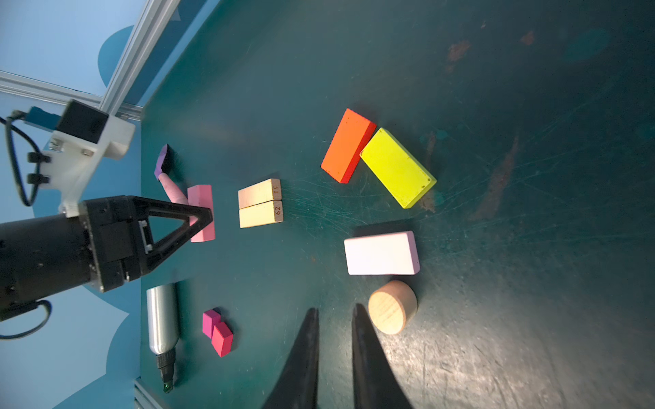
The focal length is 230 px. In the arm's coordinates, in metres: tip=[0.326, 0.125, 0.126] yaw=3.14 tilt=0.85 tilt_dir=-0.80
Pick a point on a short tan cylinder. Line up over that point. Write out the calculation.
Short tan cylinder: pixel (392, 301)
Spot straight below the gripper: (409, 270)
Offset right in the image: about -0.009 m
Offset up in the image: about -0.020 m
Image right, in the arm's axes = (cos(yaw), sin(yaw)) = (cos(3.14), sin(3.14)) = (-1.000, 0.002)
Image up, in the arm's axes = (-sin(yaw), cos(yaw)) = (-0.002, -1.000)
Move = offset right * image right + offset up * image up = -0.009 * (-1.000, 0.002) + (-0.020) * (-0.002, -1.000) = (0.009, 0.020) m
New position = tip + move = (0.326, 0.125) + (0.009, 0.020) = (0.335, 0.145) m
Length of the move = sqrt(0.009^2 + 0.020^2) = 0.022 m
Already lined up (within 0.02 m)? 0.022 >= 0.02, so no
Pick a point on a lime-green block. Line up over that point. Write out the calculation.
Lime-green block: pixel (408, 181)
Spot straight below the gripper: (409, 270)
Offset right in the image: about 0.002 m
Offset up in the image: about 0.063 m
Image right, in the arm's axes = (cos(yaw), sin(yaw)) = (cos(3.14), sin(3.14)) = (-1.000, 0.002)
Image up, in the arm's axes = (-sin(yaw), cos(yaw)) = (-0.002, -1.000)
Move = offset right * image right + offset up * image up = 0.002 * (-1.000, 0.002) + 0.063 * (-0.002, -1.000) = (-0.002, -0.063) m
New position = tip + move = (0.326, 0.125) + (-0.002, -0.063) = (0.324, 0.062) m
Length of the move = sqrt((-0.002)^2 + (-0.063)^2) = 0.063 m
Already lined up (within 0.02 m)? 0.063 >= 0.02, so no
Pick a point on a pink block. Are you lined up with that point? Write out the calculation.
Pink block: pixel (380, 254)
Spot straight below the gripper: (409, 270)
Offset right in the image: about -0.023 m
Offset up in the image: about 0.008 m
Image right, in the arm's axes = (cos(yaw), sin(yaw)) = (cos(3.14), sin(3.14)) = (-1.000, 0.002)
Image up, in the arm's axes = (-sin(yaw), cos(yaw)) = (-0.002, -1.000)
Move = offset right * image right + offset up * image up = -0.023 * (-1.000, 0.002) + 0.008 * (-0.002, -1.000) = (0.023, -0.008) m
New position = tip + move = (0.326, 0.125) + (0.023, -0.008) = (0.349, 0.117) m
Length of the move = sqrt(0.023^2 + (-0.008)^2) = 0.024 m
Lined up (within 0.02 m)? 0.024 >= 0.02, so no
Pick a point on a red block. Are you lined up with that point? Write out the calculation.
Red block: pixel (221, 337)
Spot straight below the gripper: (409, 270)
Offset right in the image: about -0.280 m
Offset up in the image: about -0.127 m
Image right, in the arm's axes = (cos(yaw), sin(yaw)) = (cos(3.14), sin(3.14)) = (-1.000, 0.002)
Image up, in the arm's axes = (-sin(yaw), cos(yaw)) = (-0.002, -1.000)
Move = offset right * image right + offset up * image up = -0.280 * (-1.000, 0.002) + (-0.127) * (-0.002, -1.000) = (0.280, 0.126) m
New position = tip + move = (0.326, 0.125) + (0.280, 0.126) = (0.606, 0.251) m
Length of the move = sqrt(0.280^2 + 0.126^2) = 0.307 m
Lined up (within 0.02 m)? 0.307 >= 0.02, so no
